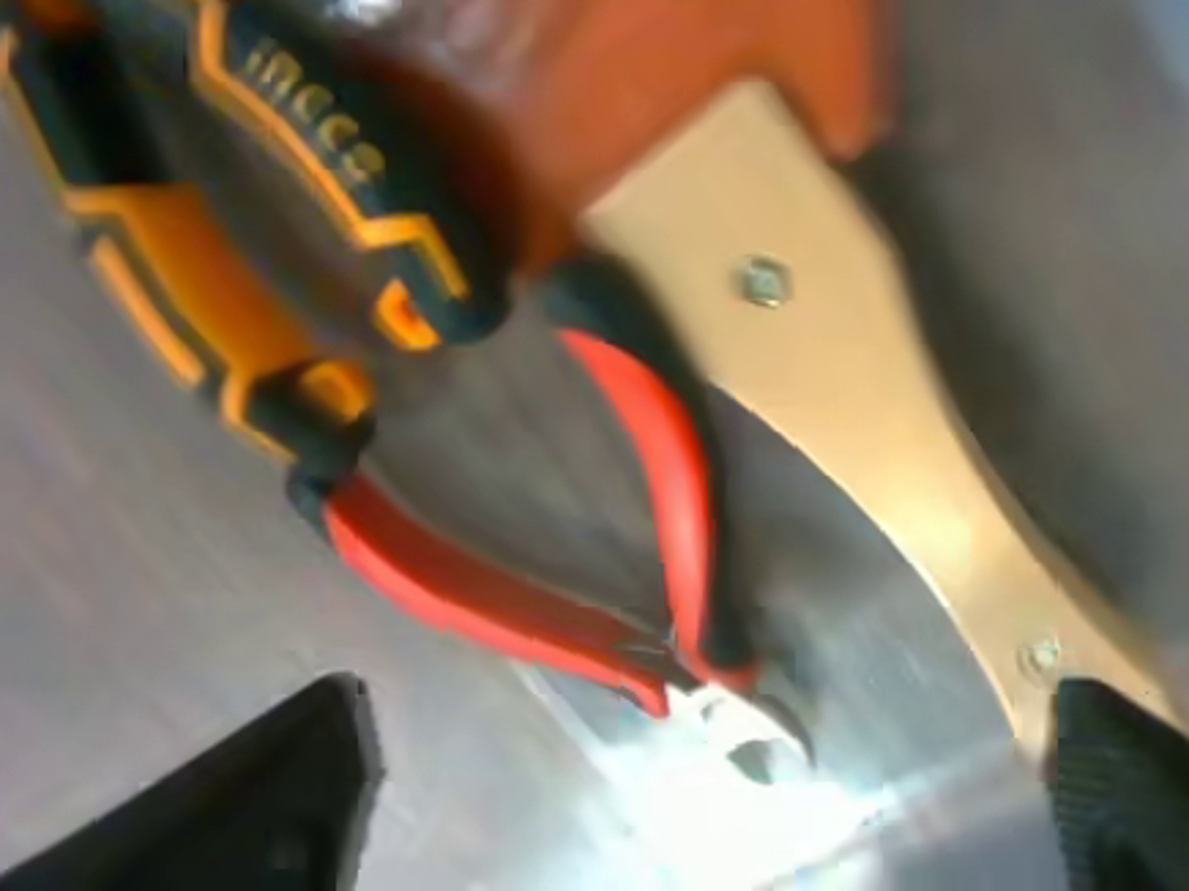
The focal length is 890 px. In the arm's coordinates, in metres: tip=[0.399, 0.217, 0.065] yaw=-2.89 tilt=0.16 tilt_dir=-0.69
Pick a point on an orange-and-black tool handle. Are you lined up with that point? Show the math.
Orange-and-black tool handle: pixel (304, 129)
Going straight down, the gripper lands at: (739, 469)
Offset right in the picture ≈ -0.061 m
Offset up in the picture ≈ 0.060 m
Picture right, in the arm's axes = (cos(yaw), sin(yaw)) = (cos(-2.89), sin(-2.89)) = (-0.969, -0.249)
Picture up, in the arm's axes = (-sin(yaw), cos(yaw)) = (0.249, -0.969)
Move = offset right × picture right + offset up × picture up = -0.061 × (-0.969, -0.249) + 0.060 × (0.249, -0.969) = (0.074, -0.043) m
Goal = tip + move = (0.399, 0.217) + (0.074, -0.043) = (0.473, 0.174) m
Length of the move = √(0.074² + (-0.043)²) = 0.086 m
Lined up (within 0.02 m)? 0.086 ≥ 0.02, so no
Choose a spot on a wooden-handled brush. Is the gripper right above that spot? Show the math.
Wooden-handled brush: pixel (886, 457)
Going straight down, the gripper lands at: (739, 469)
Offset right in the picture ≈ 0.024 m
Offset up in the picture ≈ 0.011 m
Picture right, in the arm's axes = (cos(yaw), sin(yaw)) = (cos(-2.89), sin(-2.89)) = (-0.969, -0.249)
Picture up, in the arm's axes = (-sin(yaw), cos(yaw)) = (0.249, -0.969)
Move = offset right × picture right + offset up × picture up = 0.024 × (-0.969, -0.249) + 0.011 × (0.249, -0.969) = (-0.021, -0.017) m
Goal = tip + move = (0.399, 0.217) + (-0.021, -0.017) = (0.378, 0.200) m
Length of the move = √((-0.021)² + (-0.017)²) = 0.027 m
Lined up (within 0.02 m)? 0.027 ≥ 0.02, so no
